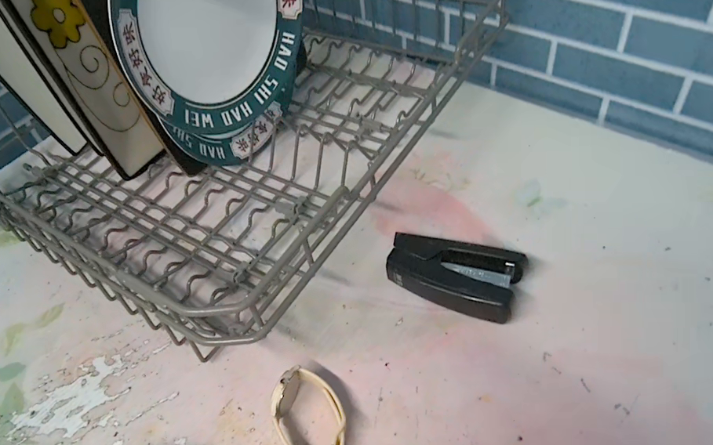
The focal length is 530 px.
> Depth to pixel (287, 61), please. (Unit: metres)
The camera sees pixel (287, 61) at a depth of 0.485 m.
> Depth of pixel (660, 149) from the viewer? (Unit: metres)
Pixel (660, 149) is at a depth of 0.501 m.
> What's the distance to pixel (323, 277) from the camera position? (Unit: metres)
Along the camera's viewing axis, pixel (323, 277) is 0.445 m out.
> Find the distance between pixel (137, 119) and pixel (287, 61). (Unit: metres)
Taking depth into account, pixel (137, 119) and pixel (287, 61) are 0.166 m apart.
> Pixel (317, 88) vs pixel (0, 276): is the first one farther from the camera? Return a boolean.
True
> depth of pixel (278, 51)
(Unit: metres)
Pixel (278, 51) sits 0.476 m from the camera.
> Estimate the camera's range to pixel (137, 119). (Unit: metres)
The estimated depth of pixel (137, 119) from the camera is 0.526 m.
